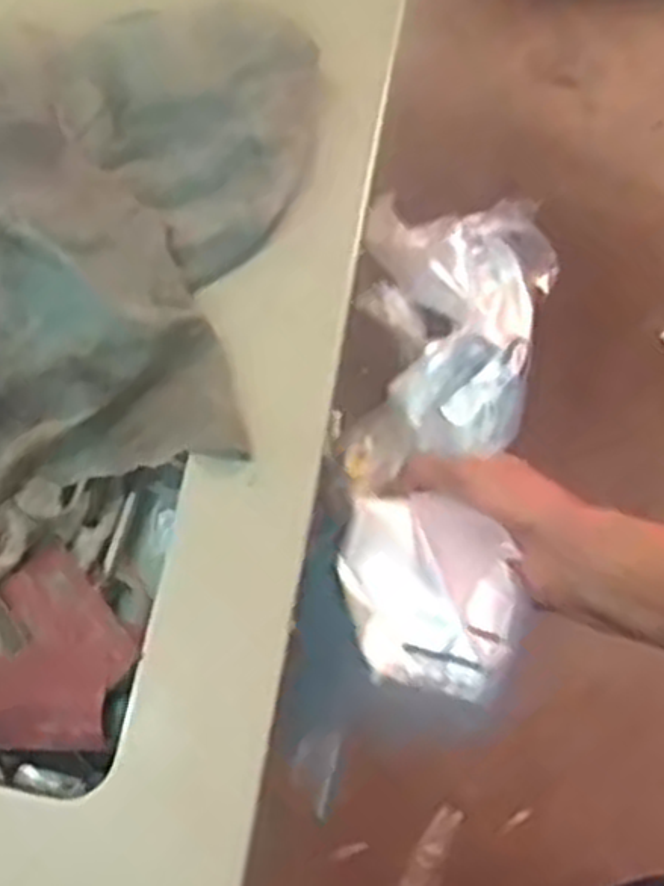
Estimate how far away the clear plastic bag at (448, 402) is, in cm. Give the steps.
Endpoints: (502, 199), (457, 699)
Real span ≈ 27.0 cm
Apparent span = sqrt((502 - 457)^2 + (699 - 199)^2) = 502 px
Focal length ≈ 1090 px
Depth = focal length * real span / apparent span = 1090 * 27.0 / 502 = 58.6 cm
